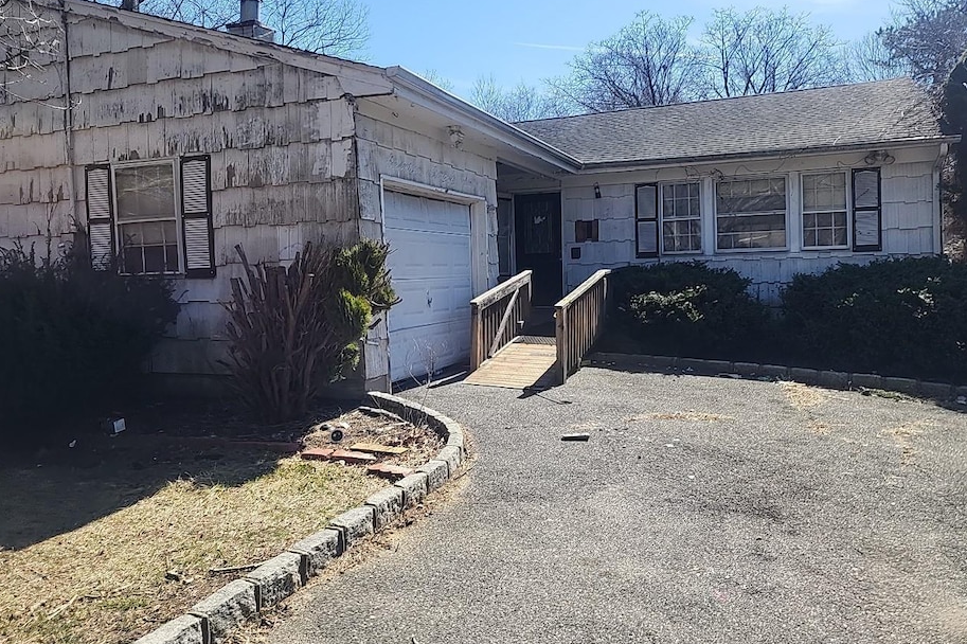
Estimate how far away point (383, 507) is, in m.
4.512
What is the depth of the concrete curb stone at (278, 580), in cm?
358.0
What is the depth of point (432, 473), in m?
5.156
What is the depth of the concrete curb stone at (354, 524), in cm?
422.3
